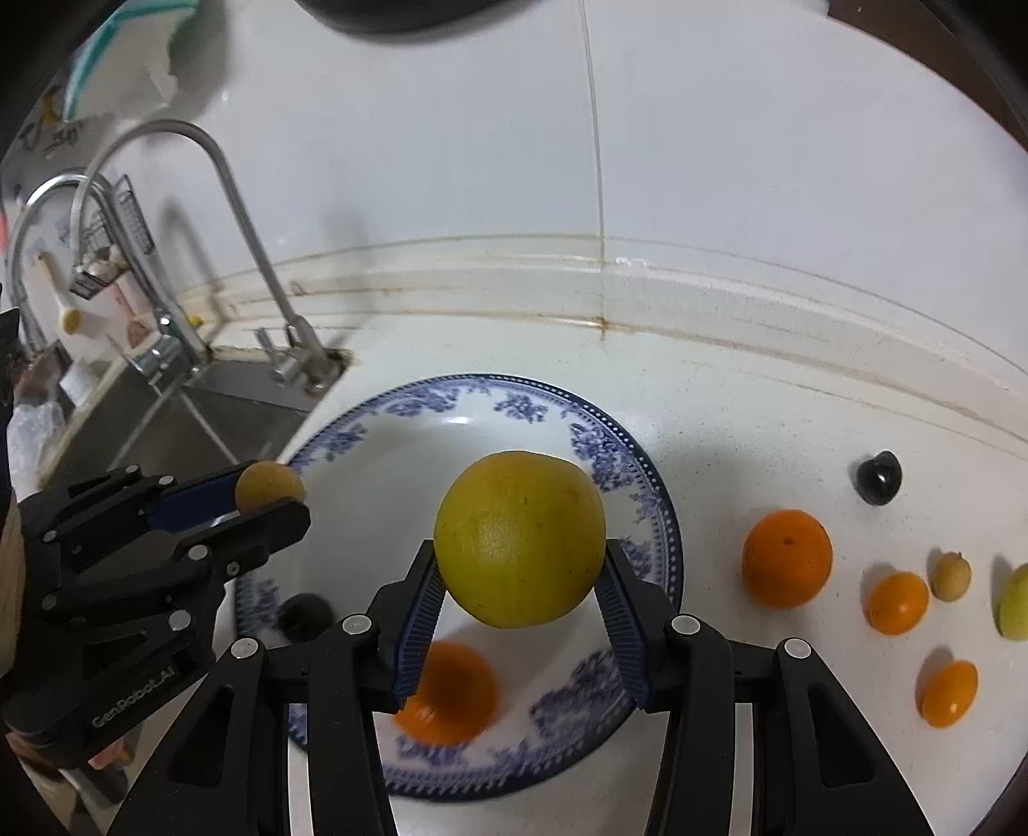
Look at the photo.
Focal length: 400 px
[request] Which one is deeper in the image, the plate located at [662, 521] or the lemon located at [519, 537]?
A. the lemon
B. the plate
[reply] B. the plate
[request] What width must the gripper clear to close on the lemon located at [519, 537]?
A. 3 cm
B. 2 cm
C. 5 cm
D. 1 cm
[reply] C. 5 cm
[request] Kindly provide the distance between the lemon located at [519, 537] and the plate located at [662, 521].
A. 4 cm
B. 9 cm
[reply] B. 9 cm
